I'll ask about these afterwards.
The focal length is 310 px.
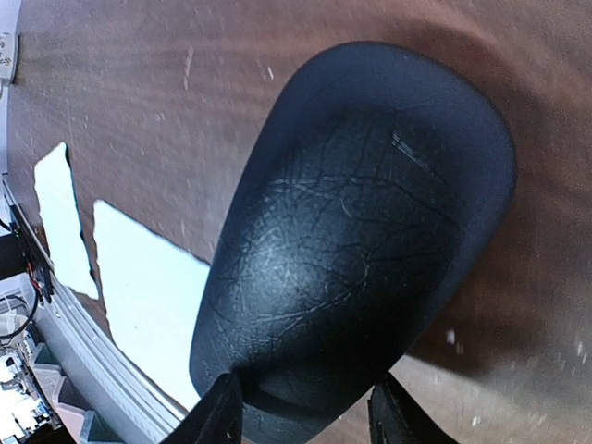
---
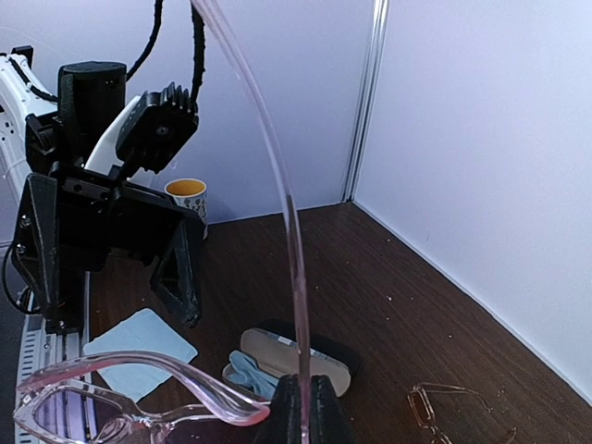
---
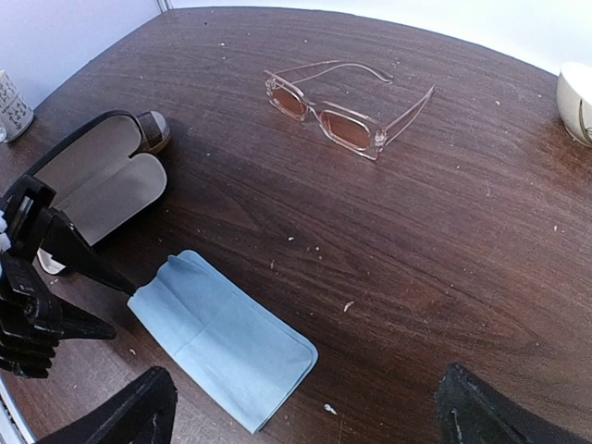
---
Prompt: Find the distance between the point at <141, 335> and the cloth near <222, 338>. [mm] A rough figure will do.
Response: 66mm

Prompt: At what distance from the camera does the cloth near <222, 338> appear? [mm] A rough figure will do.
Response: 199mm

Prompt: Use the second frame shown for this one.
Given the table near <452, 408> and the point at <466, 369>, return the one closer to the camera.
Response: The table near <452, 408>

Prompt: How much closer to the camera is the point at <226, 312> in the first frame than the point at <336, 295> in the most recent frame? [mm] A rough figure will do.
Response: 123mm

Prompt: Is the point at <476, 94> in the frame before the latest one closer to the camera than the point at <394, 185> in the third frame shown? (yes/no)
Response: No

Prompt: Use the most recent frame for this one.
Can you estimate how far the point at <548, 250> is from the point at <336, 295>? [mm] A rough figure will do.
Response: 181mm

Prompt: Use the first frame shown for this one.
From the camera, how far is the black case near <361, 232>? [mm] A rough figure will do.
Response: 68mm

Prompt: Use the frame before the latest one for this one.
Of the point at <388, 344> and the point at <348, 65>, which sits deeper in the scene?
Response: The point at <348, 65>

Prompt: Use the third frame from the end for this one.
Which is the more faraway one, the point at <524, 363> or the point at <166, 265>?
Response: The point at <166, 265>

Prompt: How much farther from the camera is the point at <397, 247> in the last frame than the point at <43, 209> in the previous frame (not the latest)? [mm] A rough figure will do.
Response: 96mm

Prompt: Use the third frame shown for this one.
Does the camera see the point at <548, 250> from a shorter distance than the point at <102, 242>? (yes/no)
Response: Yes

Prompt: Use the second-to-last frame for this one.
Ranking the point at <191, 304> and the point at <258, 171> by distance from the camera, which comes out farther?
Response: The point at <258, 171>

